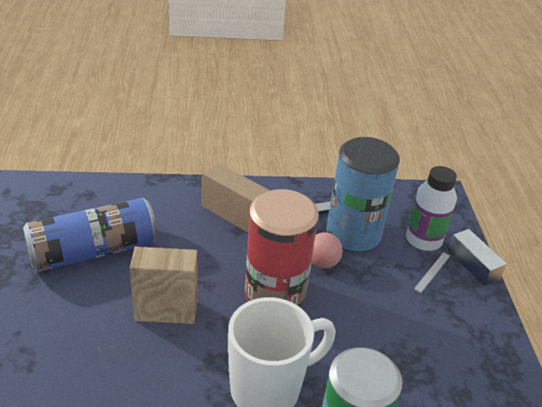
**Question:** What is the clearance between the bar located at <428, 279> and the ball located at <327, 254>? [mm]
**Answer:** 86 millimeters

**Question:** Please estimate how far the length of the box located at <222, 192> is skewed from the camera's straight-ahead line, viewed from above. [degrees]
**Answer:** 56°

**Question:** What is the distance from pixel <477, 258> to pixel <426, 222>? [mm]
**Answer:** 68 millimeters

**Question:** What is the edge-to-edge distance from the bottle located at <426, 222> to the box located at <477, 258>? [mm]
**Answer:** 9 millimeters

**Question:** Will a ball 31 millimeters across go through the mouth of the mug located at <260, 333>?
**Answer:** yes

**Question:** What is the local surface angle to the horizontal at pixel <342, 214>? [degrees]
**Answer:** 90°

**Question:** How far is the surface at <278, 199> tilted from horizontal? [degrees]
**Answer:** 0°

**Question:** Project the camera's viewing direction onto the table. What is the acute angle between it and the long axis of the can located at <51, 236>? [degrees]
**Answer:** 62°

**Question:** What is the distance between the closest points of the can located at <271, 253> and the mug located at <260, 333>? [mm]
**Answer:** 49 millimeters

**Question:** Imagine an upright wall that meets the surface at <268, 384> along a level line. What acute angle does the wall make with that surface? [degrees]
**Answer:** 2°

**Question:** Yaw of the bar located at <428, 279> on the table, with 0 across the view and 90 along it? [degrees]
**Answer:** 53°

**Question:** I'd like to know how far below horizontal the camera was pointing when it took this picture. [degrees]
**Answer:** 40°

